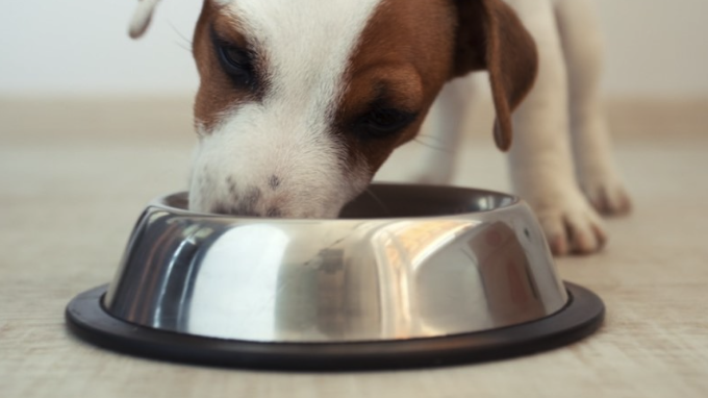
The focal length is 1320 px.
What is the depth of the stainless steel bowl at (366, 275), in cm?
36.0
